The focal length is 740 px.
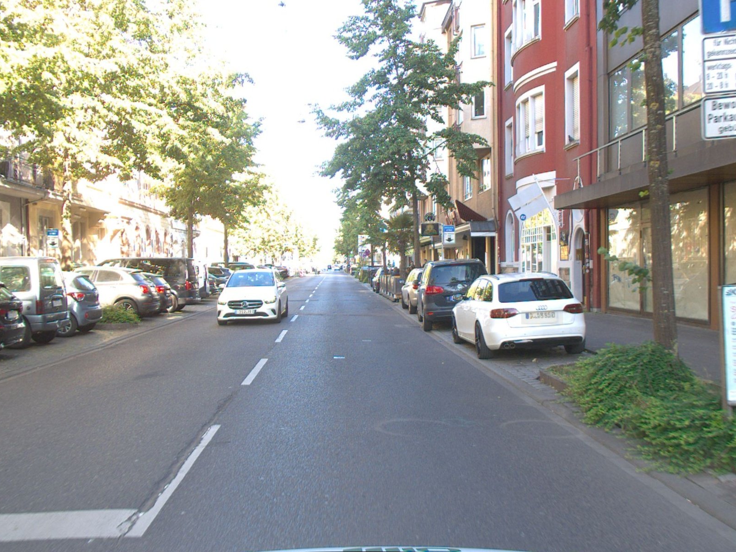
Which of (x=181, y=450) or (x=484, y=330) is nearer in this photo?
(x=181, y=450)

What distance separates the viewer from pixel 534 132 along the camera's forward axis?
26106 millimetres

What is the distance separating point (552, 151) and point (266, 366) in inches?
638

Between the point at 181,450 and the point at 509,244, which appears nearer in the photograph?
the point at 181,450

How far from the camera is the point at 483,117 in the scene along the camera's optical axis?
113 ft

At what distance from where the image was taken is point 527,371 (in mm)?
11018

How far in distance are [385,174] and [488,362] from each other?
1907 cm

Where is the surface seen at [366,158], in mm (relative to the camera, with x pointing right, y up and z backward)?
(-43, 4492, -29877)

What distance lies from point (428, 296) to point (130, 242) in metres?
30.6

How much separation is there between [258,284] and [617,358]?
1790cm

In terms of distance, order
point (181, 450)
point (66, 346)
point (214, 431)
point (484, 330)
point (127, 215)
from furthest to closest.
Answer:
point (127, 215) > point (66, 346) > point (484, 330) > point (214, 431) > point (181, 450)

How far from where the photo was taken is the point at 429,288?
18.7 metres

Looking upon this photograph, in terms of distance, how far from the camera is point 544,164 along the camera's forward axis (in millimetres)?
25233

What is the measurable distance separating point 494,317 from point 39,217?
81.8 ft

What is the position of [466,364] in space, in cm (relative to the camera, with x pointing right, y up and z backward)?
(159, -136, -1200)

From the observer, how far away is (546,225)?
97.1 ft

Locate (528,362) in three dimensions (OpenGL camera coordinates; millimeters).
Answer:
(2570, -1317, -11898)

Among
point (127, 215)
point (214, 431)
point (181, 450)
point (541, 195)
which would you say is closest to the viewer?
point (181, 450)

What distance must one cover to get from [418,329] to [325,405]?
11017 mm

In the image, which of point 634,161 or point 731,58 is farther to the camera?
point 634,161

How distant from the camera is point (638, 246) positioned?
60.7ft

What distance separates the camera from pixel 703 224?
1531cm

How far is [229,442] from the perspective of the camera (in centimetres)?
672
